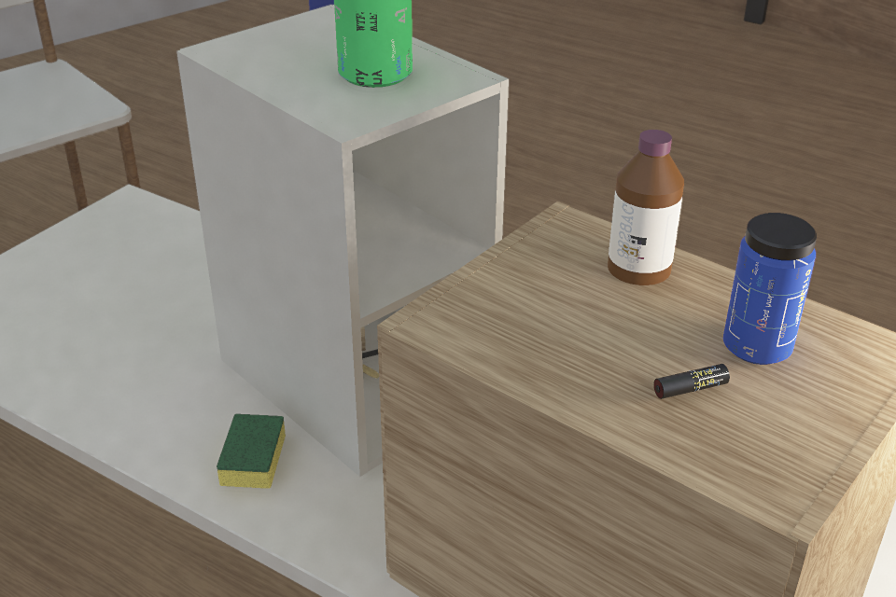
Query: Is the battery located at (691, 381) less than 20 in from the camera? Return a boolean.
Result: false
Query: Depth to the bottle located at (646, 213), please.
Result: 41.1 in
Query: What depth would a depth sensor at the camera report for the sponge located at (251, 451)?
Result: 52.9 in
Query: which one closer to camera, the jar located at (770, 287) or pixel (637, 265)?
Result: the jar located at (770, 287)
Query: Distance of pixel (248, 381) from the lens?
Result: 59.2 in
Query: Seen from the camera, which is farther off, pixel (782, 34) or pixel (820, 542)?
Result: pixel (782, 34)
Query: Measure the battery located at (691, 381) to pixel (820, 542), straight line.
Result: 6.7 in
